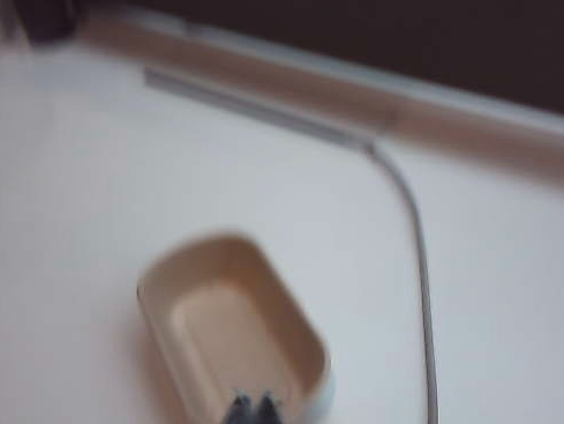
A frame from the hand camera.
So how far away from us is point (40, 147) in this picture? (in cm) Leave out the unit.
Answer: 69.0
Estimate depth: point (66, 259). (in cm) Leave out the unit.
Answer: 55.1
Point (383, 332) closer than 30 centimetres to the lens?
Answer: No
in the picture how much farther away point (79, 232) is than point (316, 307)
(in cm) Leave out the unit.
Answer: 9.3
